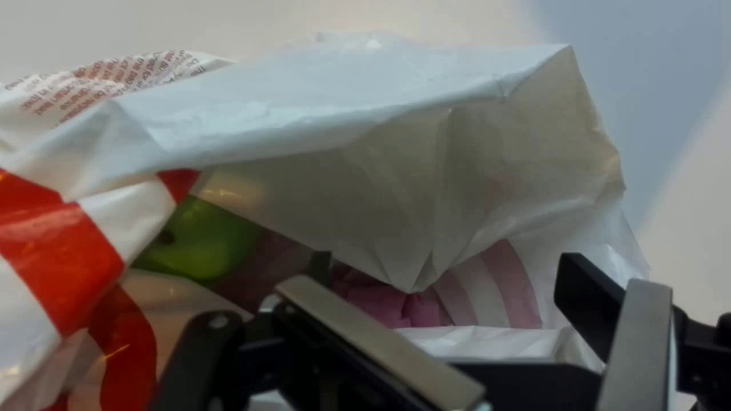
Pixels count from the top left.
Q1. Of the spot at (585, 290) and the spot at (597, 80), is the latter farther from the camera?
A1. yes

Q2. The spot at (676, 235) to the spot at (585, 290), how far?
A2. 20.5 centimetres

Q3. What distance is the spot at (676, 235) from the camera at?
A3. 29.1 centimetres

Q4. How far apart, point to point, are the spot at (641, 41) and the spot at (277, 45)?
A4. 22.0 centimetres

